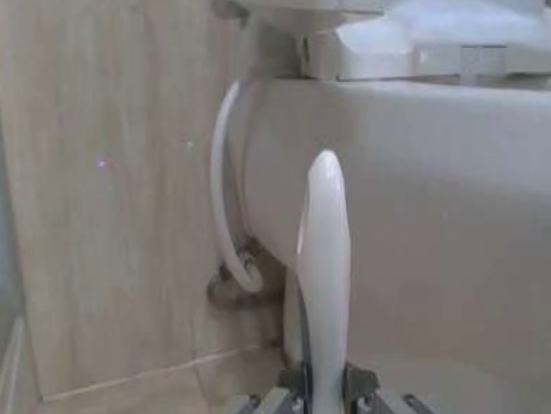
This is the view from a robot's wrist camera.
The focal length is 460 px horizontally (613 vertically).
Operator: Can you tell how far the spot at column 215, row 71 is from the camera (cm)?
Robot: 74.5 centimeters.
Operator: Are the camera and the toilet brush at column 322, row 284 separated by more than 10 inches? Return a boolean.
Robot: False
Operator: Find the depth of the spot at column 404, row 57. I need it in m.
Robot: 0.506 meters.
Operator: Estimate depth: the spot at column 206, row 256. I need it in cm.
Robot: 77.7 centimeters.
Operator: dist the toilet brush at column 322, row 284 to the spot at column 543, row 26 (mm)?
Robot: 624 millimeters.
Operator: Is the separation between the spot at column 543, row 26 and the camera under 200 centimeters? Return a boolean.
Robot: True
